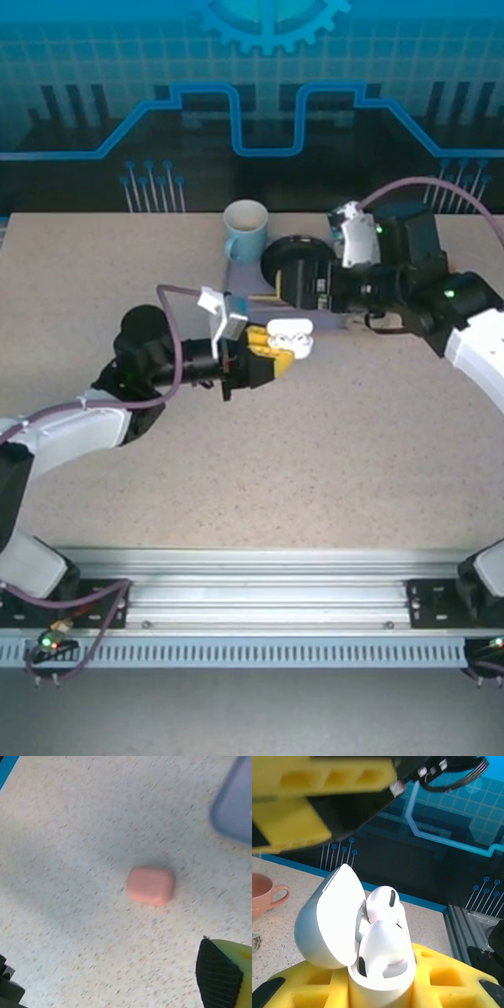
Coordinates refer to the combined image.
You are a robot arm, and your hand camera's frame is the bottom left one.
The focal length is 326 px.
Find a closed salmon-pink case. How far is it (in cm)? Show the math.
Position in the image: (151, 884)
Edge pixels: (126, 884), (174, 887)
Size in the image = sqrt((174 - 126)^2 + (887 - 884)^2) = 48 px
Real size: about 5.9 cm
Distance = focal length * real size / size in the image = 326 * 5.9 / 48 = 40.1 cm
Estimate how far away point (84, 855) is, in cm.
49.5
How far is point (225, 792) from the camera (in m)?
0.39
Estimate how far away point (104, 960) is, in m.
0.41
